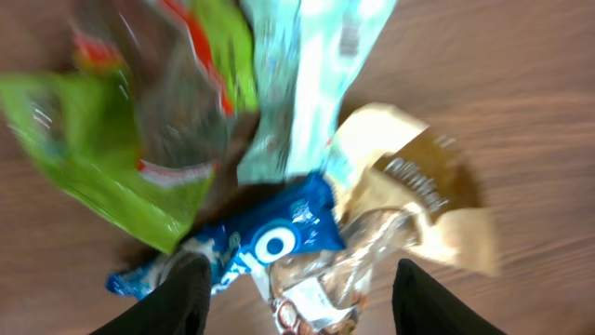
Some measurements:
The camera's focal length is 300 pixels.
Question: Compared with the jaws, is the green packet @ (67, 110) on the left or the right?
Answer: Left.

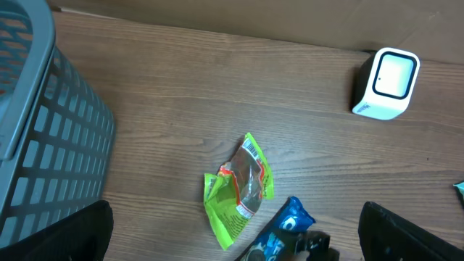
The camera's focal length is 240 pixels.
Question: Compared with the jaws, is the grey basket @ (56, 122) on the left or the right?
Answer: Left.

